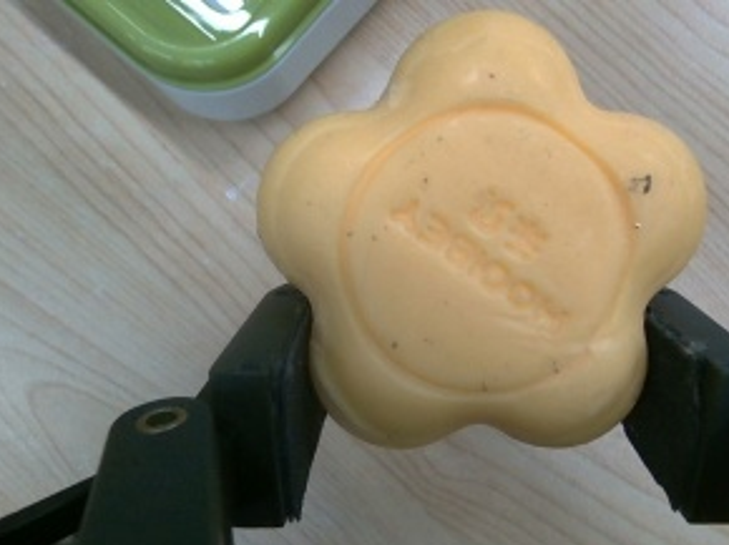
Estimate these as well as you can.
Would the yellow flower-shaped soap mostly fit inside a crop of the image's left half? No
Which direction, right or left, would you tug the yellow flower-shaped soap to get it nearer the middle of the image? Left
